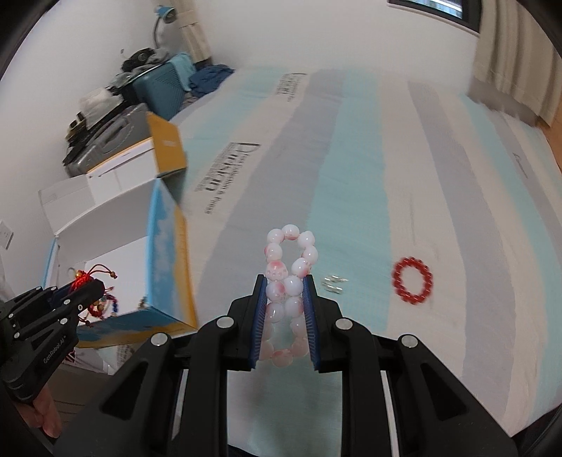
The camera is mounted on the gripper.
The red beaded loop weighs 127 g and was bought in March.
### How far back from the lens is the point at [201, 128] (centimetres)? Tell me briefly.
In camera coordinates, the point at [201, 128] has a depth of 67.4 cm.

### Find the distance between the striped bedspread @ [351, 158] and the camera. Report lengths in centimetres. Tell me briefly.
The depth of the striped bedspread @ [351, 158] is 48.3 cm.

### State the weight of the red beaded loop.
127 g

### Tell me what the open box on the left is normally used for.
It is normally used for storing or carrying things.

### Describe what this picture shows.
A black gripper is over a pale striped bedspread with a loop of pink beads between its fingers, a red beaded loop lying to the right and an open box of small items on the left.

